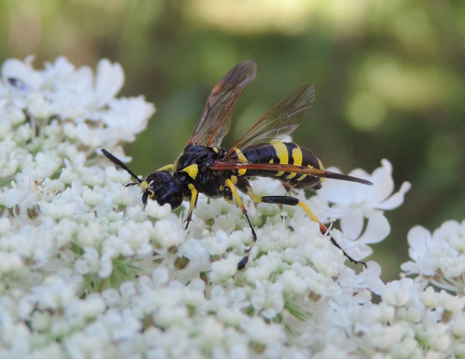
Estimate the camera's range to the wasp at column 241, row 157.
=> 49 mm
